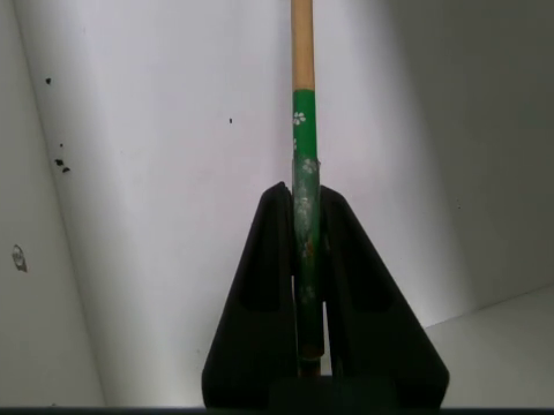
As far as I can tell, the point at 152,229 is 20.7 cm from the camera.
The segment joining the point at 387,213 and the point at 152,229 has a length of 13.2 cm.
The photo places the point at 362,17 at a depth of 22.2 cm.
